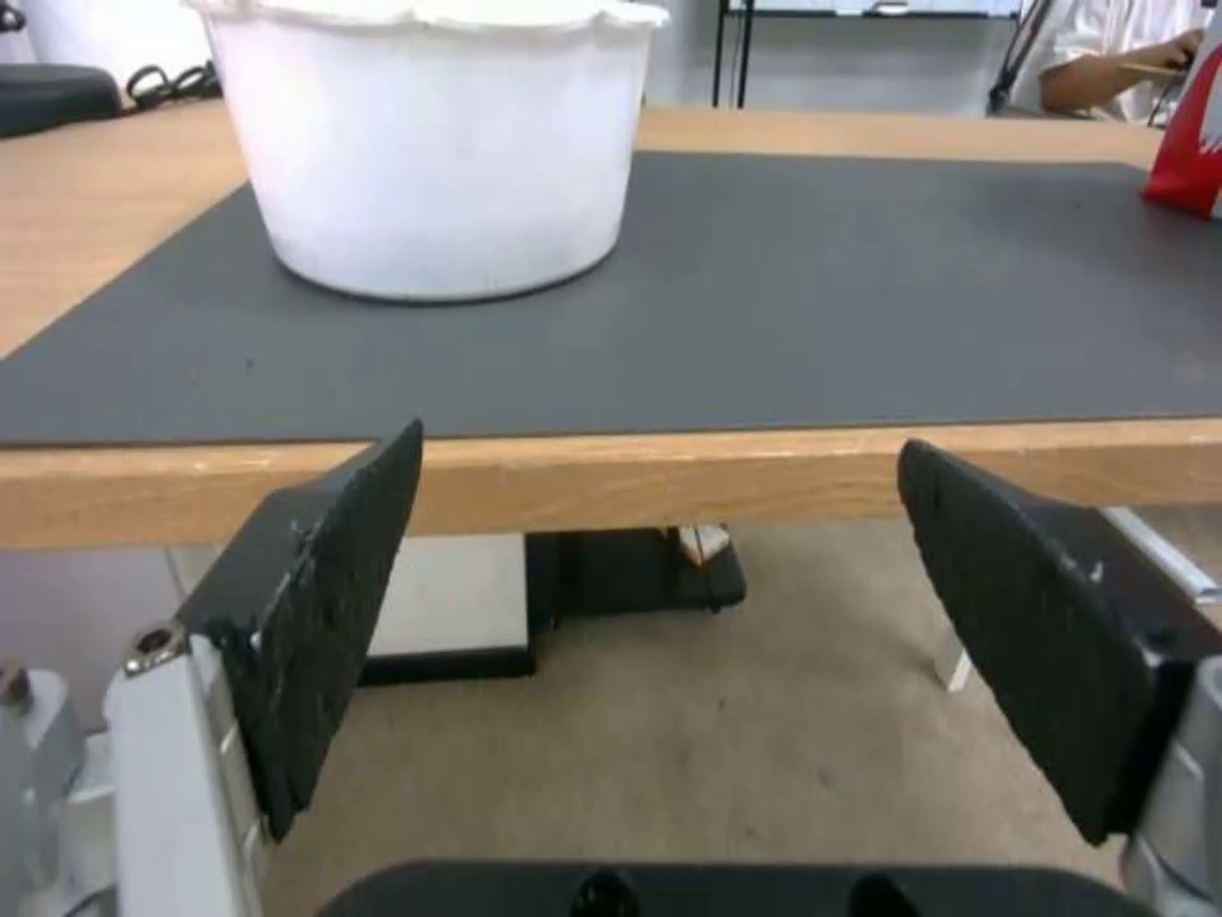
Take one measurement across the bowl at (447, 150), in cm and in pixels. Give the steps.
True size ≈ 18.6 cm
Edges: (242, 150), (632, 150)
Size in the image = 632 − 242 = 390 px
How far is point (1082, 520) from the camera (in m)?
0.09
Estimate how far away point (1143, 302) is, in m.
0.35
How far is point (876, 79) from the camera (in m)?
2.99
